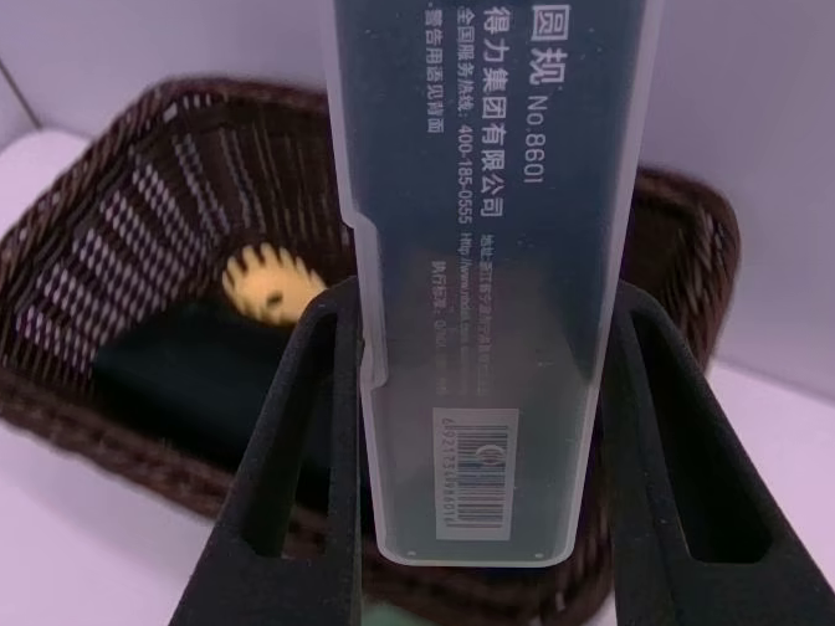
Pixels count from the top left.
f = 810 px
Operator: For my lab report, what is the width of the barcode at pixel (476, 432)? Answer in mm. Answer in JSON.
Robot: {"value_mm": 12}
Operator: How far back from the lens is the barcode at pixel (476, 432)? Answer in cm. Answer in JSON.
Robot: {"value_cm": 12.0}
